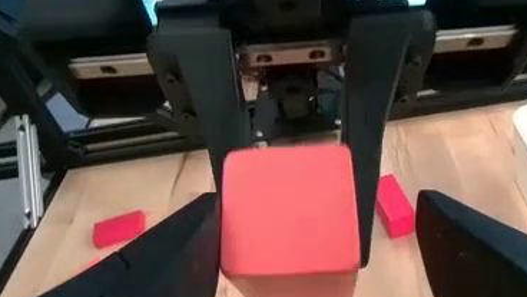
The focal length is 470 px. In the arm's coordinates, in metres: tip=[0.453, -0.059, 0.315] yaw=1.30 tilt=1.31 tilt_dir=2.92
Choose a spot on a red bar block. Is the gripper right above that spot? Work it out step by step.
Red bar block: pixel (289, 214)
Going straight down, the gripper lands at: (323, 210)
Error right in the image ≈ -0.007 m
Error up in the image ≈ -0.006 m
Image right, in the arm's axes = (cos(yaw), sin(yaw)) = (cos(1.30), sin(1.30)) = (0.267, 0.964)
Image up, in the arm's axes = (-sin(yaw), cos(yaw)) = (-0.964, 0.267)
Move = error right × image right + error up × image up = -0.007 × (0.267, 0.964) + (-0.006) × (-0.964, 0.267) = (0.004, -0.008) m
Target = tip + move = (0.453, -0.059) + (0.004, -0.008) = (0.457, -0.067) m
Length of the move = √(0.004² + (-0.008)²) = 0.009 m
Lined up (within 0.02 m)? 0.009 < 0.02, so yes
